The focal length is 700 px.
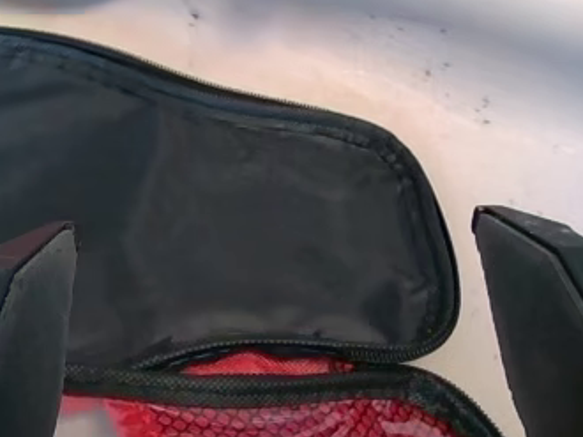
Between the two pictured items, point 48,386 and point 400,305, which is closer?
point 48,386

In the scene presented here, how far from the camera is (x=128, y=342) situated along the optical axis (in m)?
0.221

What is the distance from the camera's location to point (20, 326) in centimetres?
9.1

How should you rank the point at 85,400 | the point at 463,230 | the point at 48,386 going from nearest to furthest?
the point at 48,386
the point at 85,400
the point at 463,230

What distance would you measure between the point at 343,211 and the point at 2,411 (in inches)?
7.90

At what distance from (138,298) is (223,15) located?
0.166 meters

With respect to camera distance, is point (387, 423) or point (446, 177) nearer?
point (387, 423)

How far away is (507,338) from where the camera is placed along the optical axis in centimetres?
11.4

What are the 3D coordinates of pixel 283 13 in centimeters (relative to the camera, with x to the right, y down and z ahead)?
(-0.5, -10.3, 35.0)

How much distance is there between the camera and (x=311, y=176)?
280 mm

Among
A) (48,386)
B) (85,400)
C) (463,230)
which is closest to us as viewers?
(48,386)

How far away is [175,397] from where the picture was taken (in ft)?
0.667

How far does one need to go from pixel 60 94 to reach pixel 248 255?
106 millimetres

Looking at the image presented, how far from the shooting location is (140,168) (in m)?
0.266

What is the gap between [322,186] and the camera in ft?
0.913

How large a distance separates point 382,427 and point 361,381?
1.5 centimetres

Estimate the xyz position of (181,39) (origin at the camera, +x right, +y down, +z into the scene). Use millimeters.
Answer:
(-52, -83, 322)

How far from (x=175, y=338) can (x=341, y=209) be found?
8.6 centimetres

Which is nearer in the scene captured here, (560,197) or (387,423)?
(387,423)

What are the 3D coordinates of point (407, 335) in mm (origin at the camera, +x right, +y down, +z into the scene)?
(39, 40, 243)

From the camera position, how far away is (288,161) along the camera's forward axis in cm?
28.3

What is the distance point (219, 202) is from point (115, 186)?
0.040m

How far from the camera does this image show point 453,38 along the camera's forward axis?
367 millimetres
